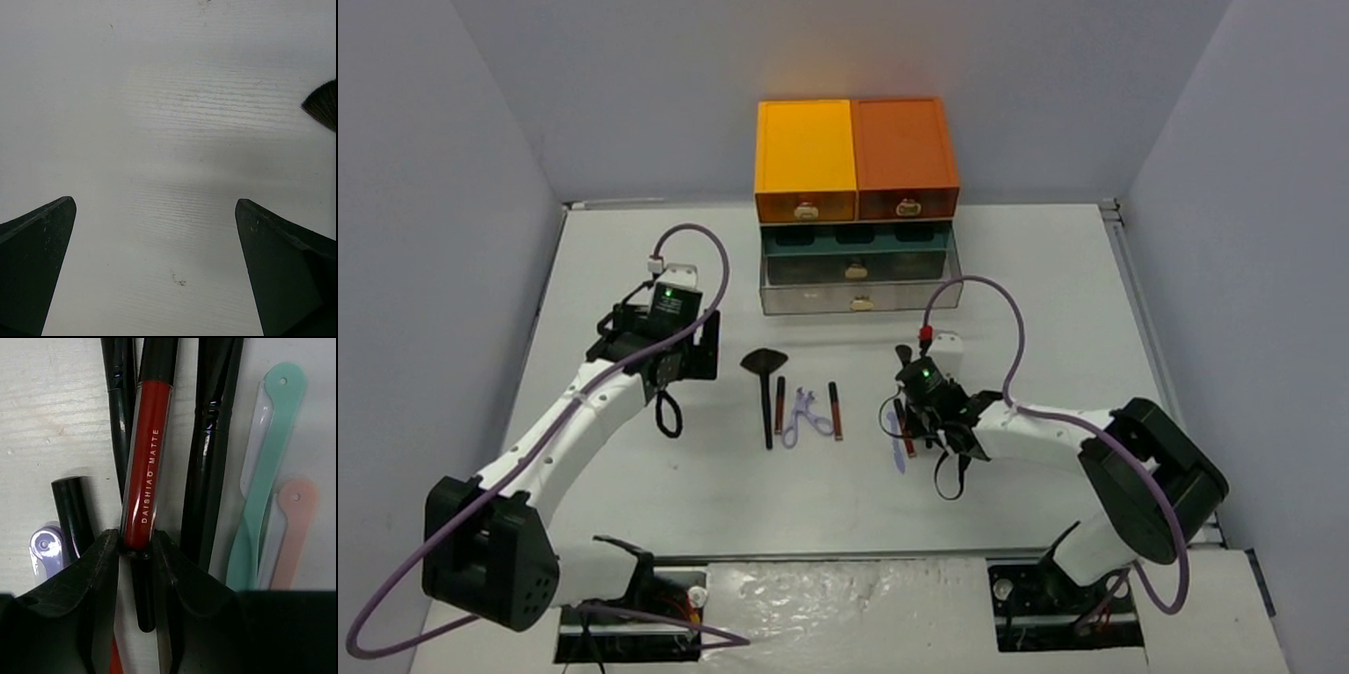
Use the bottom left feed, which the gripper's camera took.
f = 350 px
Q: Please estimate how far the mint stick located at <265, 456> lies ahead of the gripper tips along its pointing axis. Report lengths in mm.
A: 19
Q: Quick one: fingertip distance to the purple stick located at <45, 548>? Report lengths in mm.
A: 41
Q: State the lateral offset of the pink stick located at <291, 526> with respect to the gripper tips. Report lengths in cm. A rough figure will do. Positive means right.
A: 6
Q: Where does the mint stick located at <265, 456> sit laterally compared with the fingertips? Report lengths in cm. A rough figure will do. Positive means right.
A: 5
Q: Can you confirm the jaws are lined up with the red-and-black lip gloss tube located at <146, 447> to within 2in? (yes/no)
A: yes
